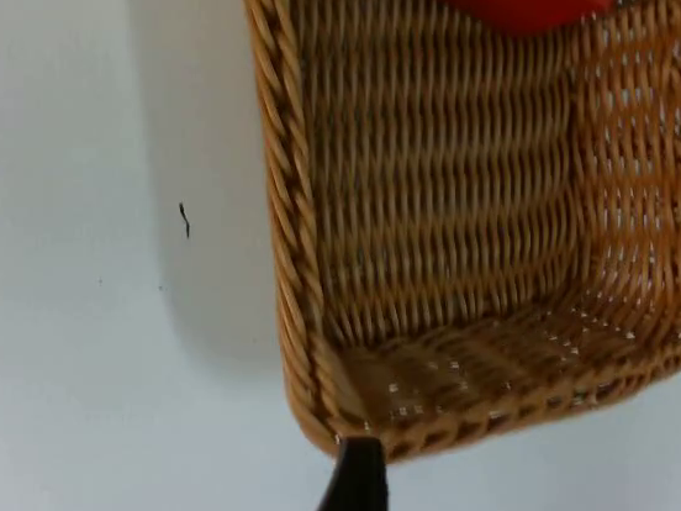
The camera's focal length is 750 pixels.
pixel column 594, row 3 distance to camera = 10.5 in
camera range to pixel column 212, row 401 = 11.7 in
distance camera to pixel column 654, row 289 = 12.6 in
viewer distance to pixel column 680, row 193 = 12.2 in
